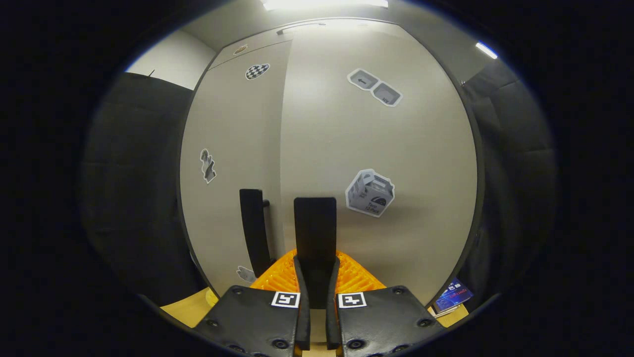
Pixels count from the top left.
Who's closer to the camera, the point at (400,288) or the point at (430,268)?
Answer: The point at (400,288)
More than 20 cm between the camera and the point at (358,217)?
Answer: No
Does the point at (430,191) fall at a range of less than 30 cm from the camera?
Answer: Yes
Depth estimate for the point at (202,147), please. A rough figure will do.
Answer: 21 cm
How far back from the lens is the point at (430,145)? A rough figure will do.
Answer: 13 cm
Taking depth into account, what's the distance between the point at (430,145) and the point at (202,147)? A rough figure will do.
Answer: 32 cm
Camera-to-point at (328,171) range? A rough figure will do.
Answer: 15 cm
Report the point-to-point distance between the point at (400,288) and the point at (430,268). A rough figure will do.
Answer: 13 cm
